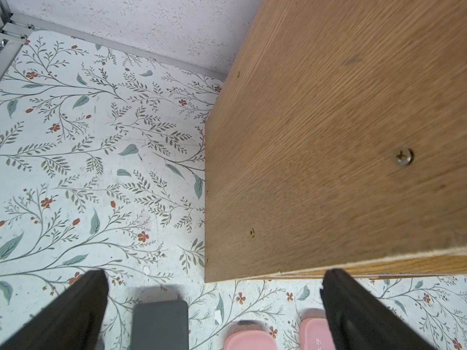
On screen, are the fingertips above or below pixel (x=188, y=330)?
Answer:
above
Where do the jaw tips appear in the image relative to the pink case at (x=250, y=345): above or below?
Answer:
above
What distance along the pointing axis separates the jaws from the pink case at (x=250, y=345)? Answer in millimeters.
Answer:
109 millimeters
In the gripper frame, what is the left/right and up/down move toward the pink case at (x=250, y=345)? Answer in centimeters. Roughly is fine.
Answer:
right: 4 centimeters; down: 28 centimeters
